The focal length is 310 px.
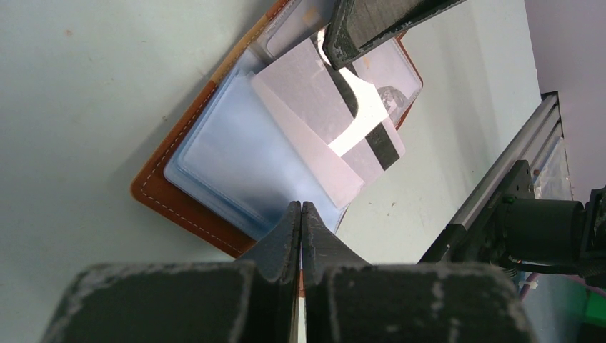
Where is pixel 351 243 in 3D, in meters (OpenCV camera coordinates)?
(0.029, 0.044, 0.190)

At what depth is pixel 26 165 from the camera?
0.320ft

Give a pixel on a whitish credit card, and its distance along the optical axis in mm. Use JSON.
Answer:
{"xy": [315, 122], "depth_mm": 153}

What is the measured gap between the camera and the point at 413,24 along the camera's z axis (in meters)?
0.136

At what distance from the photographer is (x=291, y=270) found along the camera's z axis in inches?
2.89

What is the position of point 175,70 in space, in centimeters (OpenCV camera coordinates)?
(-5.4, -4.3, 12.7)

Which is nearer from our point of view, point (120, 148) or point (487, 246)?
point (120, 148)

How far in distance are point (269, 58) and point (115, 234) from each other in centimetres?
9.7

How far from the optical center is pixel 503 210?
30.3cm

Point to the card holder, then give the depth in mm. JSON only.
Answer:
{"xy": [236, 163], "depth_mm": 132}

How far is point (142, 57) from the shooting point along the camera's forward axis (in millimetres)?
119

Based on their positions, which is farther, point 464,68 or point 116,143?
point 464,68

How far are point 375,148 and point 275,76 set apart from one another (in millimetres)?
69

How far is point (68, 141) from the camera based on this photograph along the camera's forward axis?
0.343 feet

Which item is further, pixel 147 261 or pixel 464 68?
pixel 464 68

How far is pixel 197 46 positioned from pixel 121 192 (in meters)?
0.069

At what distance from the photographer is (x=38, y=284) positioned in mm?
99

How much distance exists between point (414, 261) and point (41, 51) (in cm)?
24.2

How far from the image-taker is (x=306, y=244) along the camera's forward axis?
94 mm
